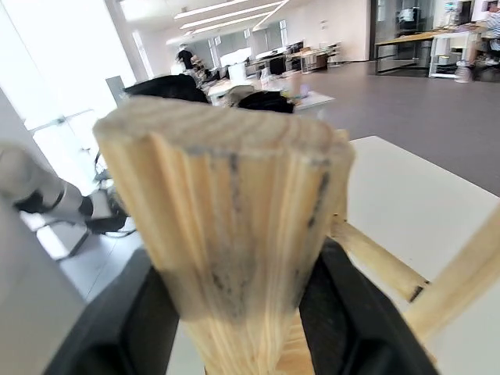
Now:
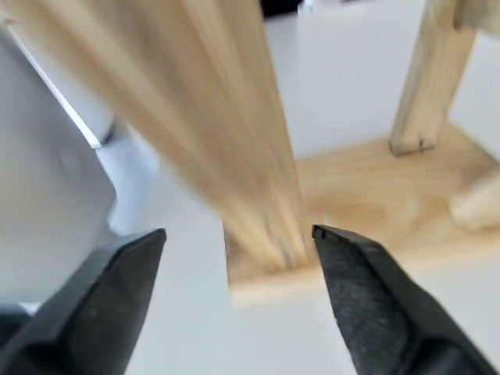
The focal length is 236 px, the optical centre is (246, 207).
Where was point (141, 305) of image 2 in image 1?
on the gripper
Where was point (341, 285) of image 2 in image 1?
on the gripper
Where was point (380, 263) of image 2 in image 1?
on the gripper
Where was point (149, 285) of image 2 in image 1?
on the gripper
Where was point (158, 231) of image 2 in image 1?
on the gripper
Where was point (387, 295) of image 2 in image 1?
on the gripper
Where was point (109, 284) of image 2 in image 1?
on the gripper
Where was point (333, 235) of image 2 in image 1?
on the gripper
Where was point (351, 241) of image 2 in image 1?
on the gripper
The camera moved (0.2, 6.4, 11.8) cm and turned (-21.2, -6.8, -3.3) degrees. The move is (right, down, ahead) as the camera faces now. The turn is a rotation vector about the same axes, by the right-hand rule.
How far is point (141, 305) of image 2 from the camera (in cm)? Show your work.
Same point in image 1: it moves with the camera, so can't triangulate
Estimated depth ≈ 7.8 cm
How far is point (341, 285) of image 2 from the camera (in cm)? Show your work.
Same point in image 1: it moves with the camera, so can't triangulate
Estimated depth ≈ 7.8 cm
